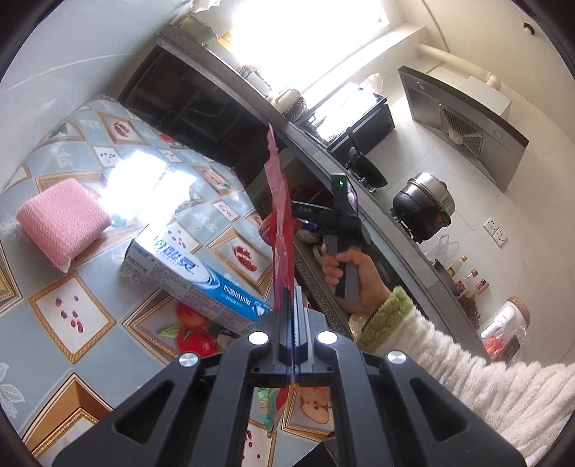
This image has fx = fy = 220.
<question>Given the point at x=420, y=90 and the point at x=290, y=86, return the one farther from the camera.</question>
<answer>point at x=290, y=86</answer>
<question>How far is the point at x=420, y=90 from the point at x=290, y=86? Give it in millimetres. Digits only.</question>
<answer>1035</answer>
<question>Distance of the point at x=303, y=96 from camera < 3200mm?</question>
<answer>Yes.</answer>
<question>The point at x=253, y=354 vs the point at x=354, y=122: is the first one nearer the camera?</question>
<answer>Yes.</answer>
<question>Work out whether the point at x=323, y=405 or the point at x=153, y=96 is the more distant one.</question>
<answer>point at x=153, y=96</answer>
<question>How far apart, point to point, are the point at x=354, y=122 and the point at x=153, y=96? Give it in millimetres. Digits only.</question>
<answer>1346</answer>
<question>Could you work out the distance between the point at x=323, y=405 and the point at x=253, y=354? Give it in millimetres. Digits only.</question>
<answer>294</answer>
